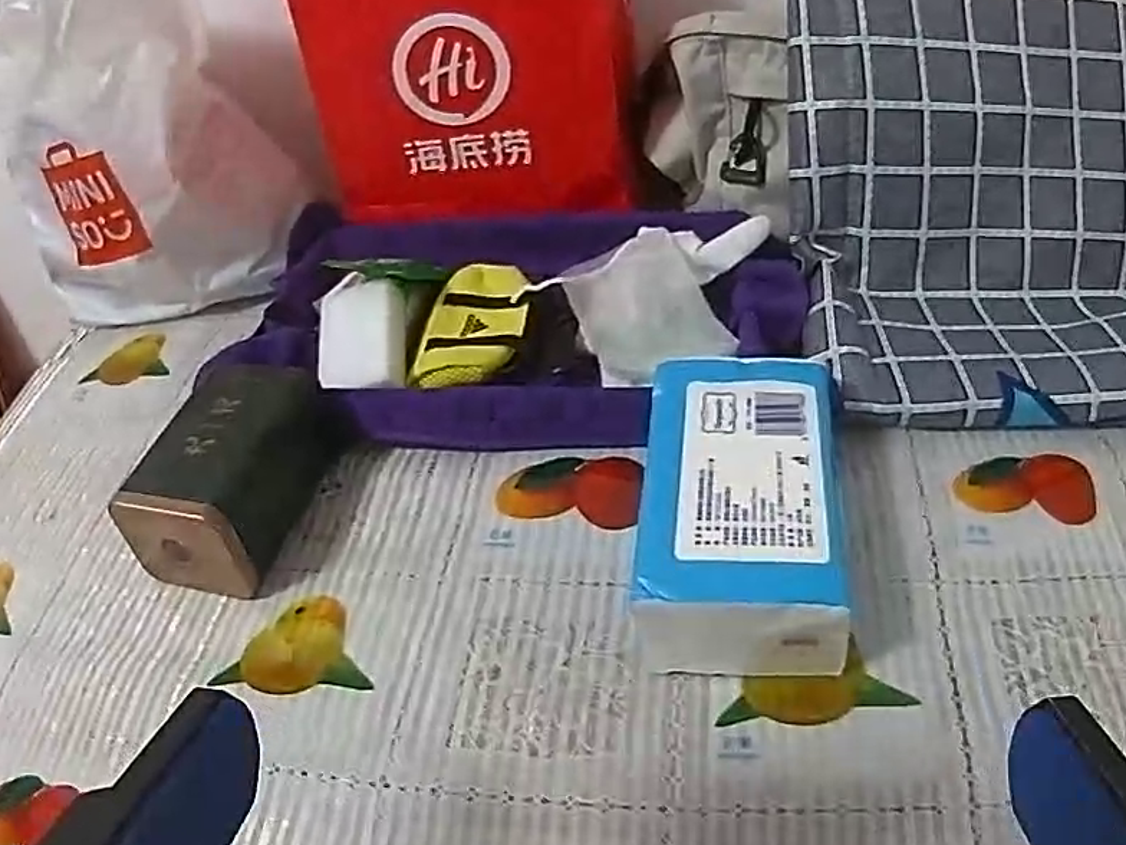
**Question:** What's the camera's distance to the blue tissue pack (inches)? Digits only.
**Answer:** 14.2

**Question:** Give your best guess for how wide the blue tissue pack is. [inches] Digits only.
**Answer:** 3.4

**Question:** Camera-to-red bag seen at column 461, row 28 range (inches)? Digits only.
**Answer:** 21.7

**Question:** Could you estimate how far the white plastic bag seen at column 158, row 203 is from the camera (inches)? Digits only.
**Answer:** 21.8

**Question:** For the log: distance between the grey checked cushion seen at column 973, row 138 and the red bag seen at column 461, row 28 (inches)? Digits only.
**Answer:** 13.9

